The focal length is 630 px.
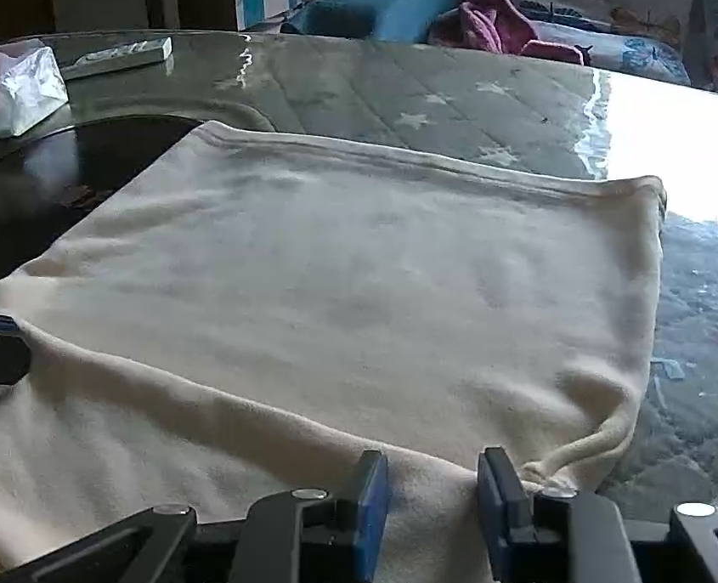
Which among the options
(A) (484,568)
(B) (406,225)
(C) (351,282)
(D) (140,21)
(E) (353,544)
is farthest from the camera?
(D) (140,21)

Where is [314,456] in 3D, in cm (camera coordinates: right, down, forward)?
(-1.3, 4.7, 17.7)

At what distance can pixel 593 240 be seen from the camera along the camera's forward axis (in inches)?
10.59

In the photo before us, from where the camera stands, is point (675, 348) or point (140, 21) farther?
point (140, 21)

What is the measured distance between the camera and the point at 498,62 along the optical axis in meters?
0.507

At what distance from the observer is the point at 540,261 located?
0.259 metres

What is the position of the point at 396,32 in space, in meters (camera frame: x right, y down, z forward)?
(0.073, -0.579, 1.331)

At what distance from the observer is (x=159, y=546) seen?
8.0 cm

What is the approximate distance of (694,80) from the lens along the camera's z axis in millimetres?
1434

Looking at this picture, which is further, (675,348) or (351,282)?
(351,282)

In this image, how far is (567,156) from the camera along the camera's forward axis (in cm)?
35.6

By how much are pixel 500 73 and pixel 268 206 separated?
0.269 m

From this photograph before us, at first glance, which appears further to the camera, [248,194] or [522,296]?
[248,194]

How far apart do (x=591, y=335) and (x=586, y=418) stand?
0.147 ft

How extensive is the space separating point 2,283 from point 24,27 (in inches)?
117.47

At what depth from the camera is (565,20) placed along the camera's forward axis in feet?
4.900

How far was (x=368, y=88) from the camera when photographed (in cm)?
45.9

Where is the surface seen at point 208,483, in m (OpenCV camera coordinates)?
(-0.045, 0.056, 0.178)

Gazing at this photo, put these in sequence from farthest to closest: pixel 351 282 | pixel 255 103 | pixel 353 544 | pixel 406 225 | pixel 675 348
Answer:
pixel 255 103 > pixel 406 225 > pixel 351 282 > pixel 675 348 > pixel 353 544

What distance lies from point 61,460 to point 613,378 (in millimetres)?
185

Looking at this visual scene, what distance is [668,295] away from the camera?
24.8 centimetres

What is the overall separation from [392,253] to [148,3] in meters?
2.553

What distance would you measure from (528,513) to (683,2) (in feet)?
5.778
